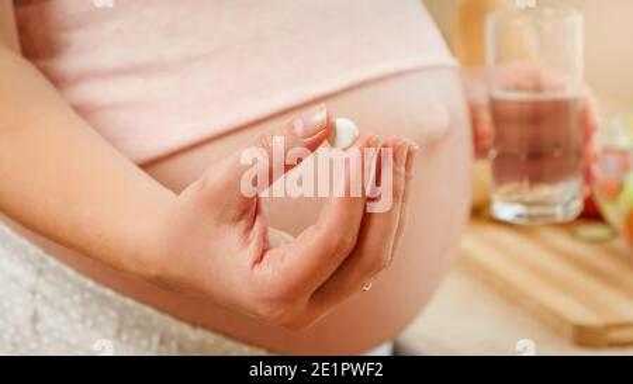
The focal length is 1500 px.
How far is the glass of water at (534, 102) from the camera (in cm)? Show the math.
Edges: (534, 8), (535, 224)
Actual size: about 12.9 cm
Size in the image = sqrt((535 - 534)^2 + (224 - 8)^2) = 216 px
Distance from the camera = focal length * actual size / size in the image = 1500 * 12.9 / 216 = 89.6 cm
